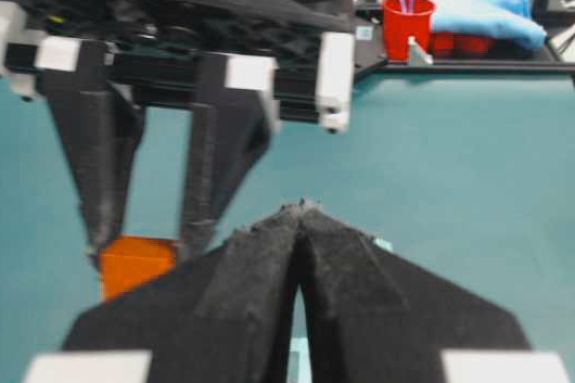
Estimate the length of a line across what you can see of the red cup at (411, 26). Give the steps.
True size: about 5.5 cm
Endpoints: (383, 29), (430, 25)
Size in pixels = sqrt((430 - 383)^2 + (29 - 25)^2) = 47 px
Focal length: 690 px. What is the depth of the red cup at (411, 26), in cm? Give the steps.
Depth = focal length * true size / size in pixels = 690 * 5.5 / 47 = 80.7 cm
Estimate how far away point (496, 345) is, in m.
0.064
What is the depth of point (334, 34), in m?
0.234
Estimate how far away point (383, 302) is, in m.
0.071
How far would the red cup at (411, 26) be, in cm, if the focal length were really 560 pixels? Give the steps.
Depth = focal length * true size / size in pixels = 560 * 5.5 / 47 = 65.5 cm
